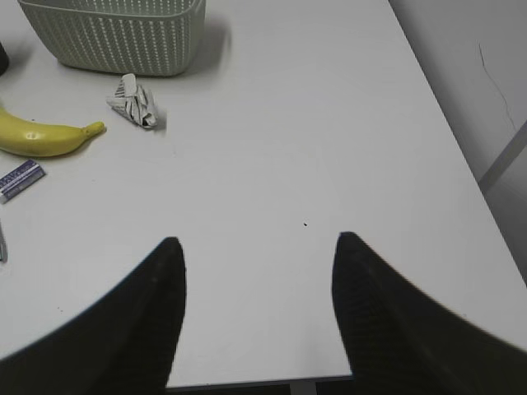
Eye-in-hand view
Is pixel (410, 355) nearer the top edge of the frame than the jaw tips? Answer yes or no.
No
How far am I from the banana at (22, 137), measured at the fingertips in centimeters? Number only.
37
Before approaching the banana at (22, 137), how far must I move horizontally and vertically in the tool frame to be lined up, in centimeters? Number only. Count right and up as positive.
-23, -5
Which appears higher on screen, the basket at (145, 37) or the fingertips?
The basket at (145, 37)
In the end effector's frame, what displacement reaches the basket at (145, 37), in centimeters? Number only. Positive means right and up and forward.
-12, 3, 38
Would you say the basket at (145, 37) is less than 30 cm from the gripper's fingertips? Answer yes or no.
No
